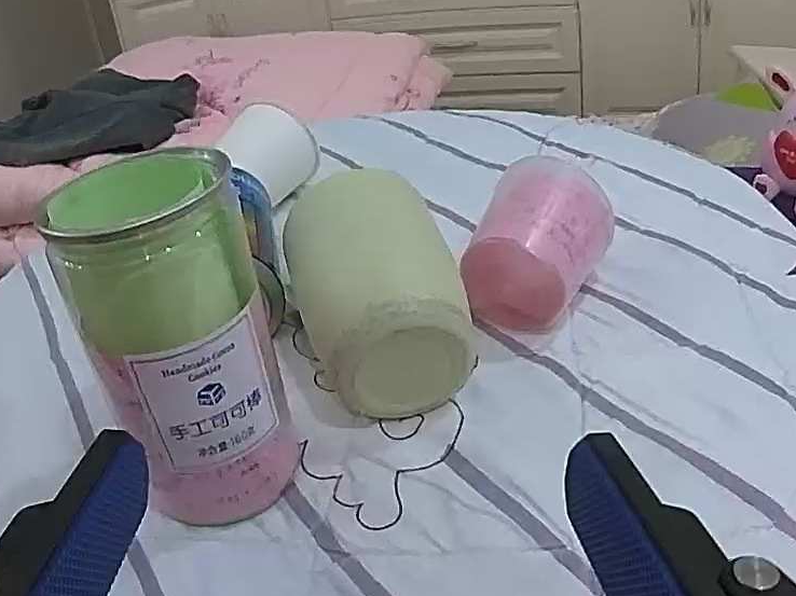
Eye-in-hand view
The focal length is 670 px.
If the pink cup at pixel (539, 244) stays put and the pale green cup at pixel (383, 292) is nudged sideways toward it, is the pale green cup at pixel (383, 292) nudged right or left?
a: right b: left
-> a
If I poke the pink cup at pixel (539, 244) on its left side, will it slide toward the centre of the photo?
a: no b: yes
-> a
